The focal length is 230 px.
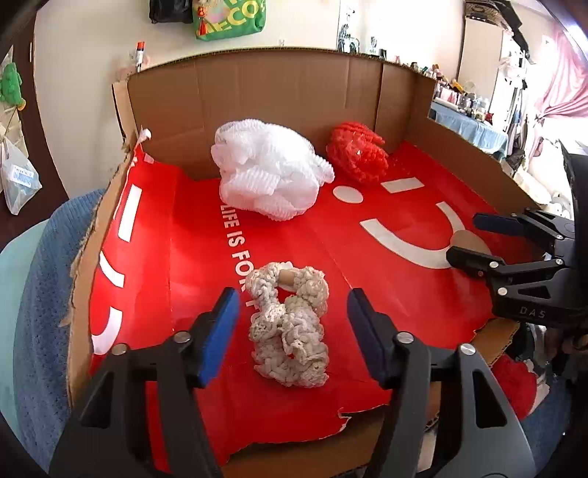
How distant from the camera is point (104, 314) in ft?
0.255

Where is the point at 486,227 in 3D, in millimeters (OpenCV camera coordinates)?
(195, -7, 165)

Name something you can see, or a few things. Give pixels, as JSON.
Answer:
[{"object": "red mesh pouf", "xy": [358, 158]}, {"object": "white mesh pouf", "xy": [268, 177]}]

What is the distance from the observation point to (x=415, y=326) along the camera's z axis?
12.2 centimetres

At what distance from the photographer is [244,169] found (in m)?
0.155

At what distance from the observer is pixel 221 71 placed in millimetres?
162

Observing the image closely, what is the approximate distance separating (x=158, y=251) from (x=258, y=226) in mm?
82

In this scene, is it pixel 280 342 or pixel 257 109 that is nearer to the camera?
pixel 280 342

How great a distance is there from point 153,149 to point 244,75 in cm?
11.5

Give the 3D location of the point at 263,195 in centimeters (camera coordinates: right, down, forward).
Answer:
(-2.0, -2.8, 15.8)

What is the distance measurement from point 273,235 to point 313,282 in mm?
65

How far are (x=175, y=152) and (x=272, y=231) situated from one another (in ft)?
0.435

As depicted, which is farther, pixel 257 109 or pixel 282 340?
pixel 257 109

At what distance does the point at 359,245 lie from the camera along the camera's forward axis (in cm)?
17.2

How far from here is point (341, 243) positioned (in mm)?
172

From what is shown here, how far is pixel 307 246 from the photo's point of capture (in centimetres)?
16.9

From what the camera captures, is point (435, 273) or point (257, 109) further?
point (257, 109)

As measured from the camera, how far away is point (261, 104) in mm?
200
